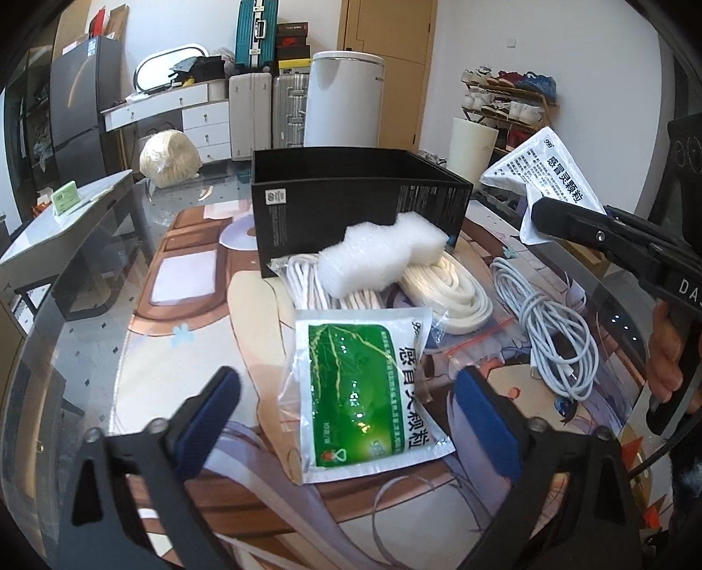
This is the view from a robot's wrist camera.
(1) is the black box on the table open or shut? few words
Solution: Open at the top
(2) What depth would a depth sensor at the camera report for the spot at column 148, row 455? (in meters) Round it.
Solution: 0.05 meters
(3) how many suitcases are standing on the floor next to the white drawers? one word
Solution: Two
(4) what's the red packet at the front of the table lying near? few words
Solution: It's green, not red; near the cable bundles
